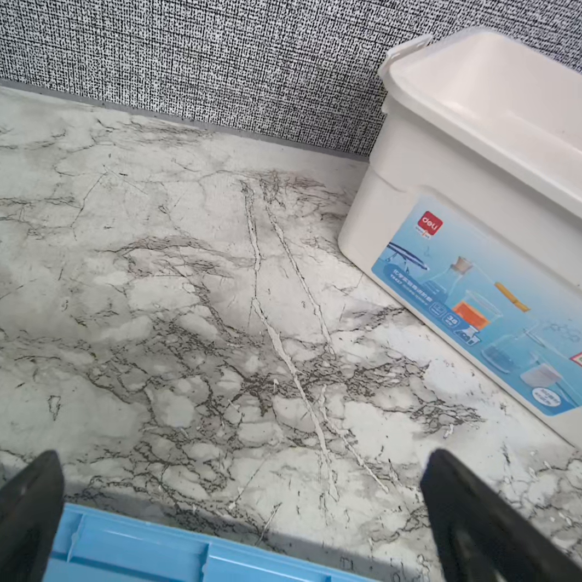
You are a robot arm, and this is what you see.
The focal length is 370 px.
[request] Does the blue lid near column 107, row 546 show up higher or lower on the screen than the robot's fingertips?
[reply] lower
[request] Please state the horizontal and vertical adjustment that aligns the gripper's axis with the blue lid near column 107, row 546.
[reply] 7.5 cm to the left, 14.1 cm down
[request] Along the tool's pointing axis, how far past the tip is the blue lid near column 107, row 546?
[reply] 5.8 cm
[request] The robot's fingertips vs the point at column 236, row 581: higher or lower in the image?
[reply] higher
